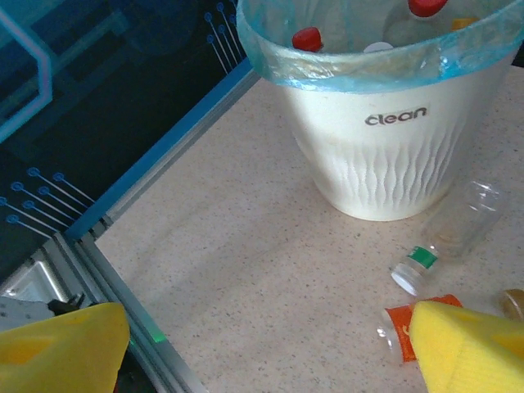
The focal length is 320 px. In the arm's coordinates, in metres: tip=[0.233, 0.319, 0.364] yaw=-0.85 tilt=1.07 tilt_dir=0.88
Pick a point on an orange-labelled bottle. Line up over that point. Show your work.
Orange-labelled bottle: pixel (400, 332)
Spot straight below the gripper: (351, 389)
Error right in the image ≈ 0.061 m
Error up in the image ≈ 0.047 m
Image right, in the arm's axes = (cos(yaw), sin(yaw)) = (cos(-0.85), sin(-0.85)) = (0.660, -0.751)
Image up, in the arm's axes = (-sin(yaw), cos(yaw)) = (0.751, 0.660)
Move = error right × image right + error up × image up = 0.061 × (0.660, -0.751) + 0.047 × (0.751, 0.660) = (0.076, -0.015) m
Goal = tip + move = (0.233, 0.319) + (0.076, -0.015) = (0.309, 0.304) m
Distance to move = √(0.076² + (-0.015)²) = 0.077 m
Lined up before the move (within 0.02 m)? 0.077 ≥ 0.02, so no
